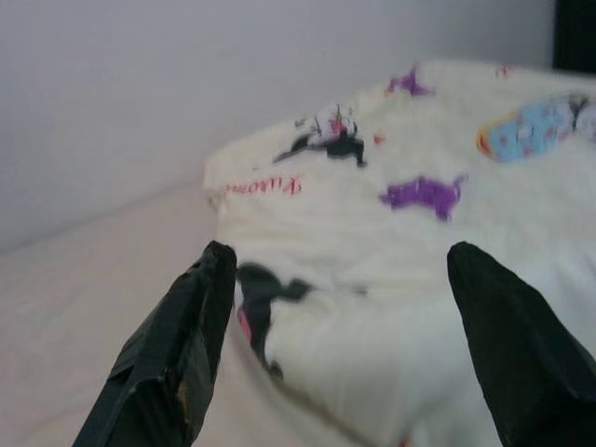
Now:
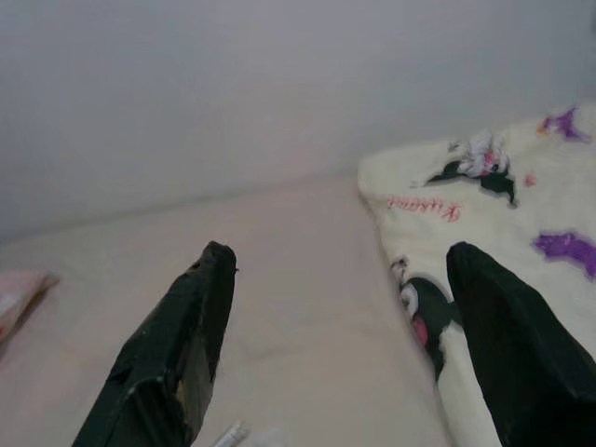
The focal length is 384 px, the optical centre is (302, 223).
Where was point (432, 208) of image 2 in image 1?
[272, 186]
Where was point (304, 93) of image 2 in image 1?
[121, 90]
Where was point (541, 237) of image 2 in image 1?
[389, 188]
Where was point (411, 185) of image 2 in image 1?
[253, 169]
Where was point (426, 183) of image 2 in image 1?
[271, 164]
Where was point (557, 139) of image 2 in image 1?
[403, 96]
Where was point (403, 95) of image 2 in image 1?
[240, 78]
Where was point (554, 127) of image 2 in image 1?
[399, 85]
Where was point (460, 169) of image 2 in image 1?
[309, 144]
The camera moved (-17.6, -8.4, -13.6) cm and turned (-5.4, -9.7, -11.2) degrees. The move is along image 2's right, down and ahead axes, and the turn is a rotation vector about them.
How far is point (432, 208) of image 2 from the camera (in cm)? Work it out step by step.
Same point in image 1: (272, 186)
Lens distortion: small
Corrected for the turn = (272, 186) rotated by (5.4, 9.7, 11.2) degrees = (348, 150)
Shift in x = 348 - 432 = -84 px
Pixels from centre = 348 - 302 = 46 px
Depth = (focal length * move right - pixels from centre * move ahead) / shift = (384 * (-17.6) - 46 * (-13.6)) / (-84) = (-6758.4 - (-625.6)) / (-84) = -6132.8 / (-84) = 73.0 cm
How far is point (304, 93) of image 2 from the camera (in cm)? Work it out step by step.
Same point in image 1: (121, 90)
Lens distortion: small
Corrected for the turn = (121, 90) rotated by (5.4, 9.7, 11.2) degrees = (221, 31)
Shift in x = 221 - 304 = -83 px
Pixels from centre = 221 - 302 = -81 px
Depth = (focal length * move right - pixels from centre * move ahead) / shift = (384 * (-17.6) - (-81) * (-13.6)) / (-83) = (-6758.4 - 1101.6) / (-83) = -7860 / (-83) = 94.7 cm
